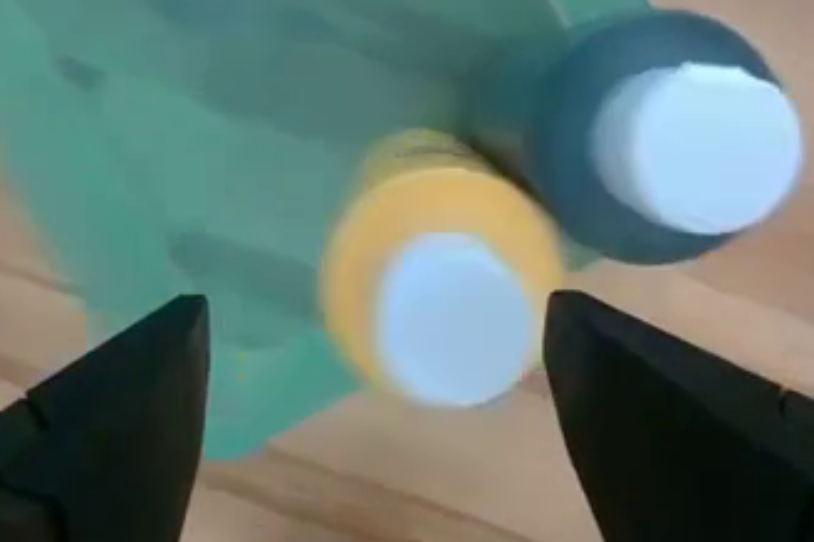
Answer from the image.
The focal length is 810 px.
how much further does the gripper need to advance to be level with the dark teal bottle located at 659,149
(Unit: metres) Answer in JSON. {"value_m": 0.026}
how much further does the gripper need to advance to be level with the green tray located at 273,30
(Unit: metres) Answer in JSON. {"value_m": 0.202}
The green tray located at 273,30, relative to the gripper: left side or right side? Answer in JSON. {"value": "left"}
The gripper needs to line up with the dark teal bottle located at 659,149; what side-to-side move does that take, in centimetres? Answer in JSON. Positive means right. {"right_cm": 4.3}
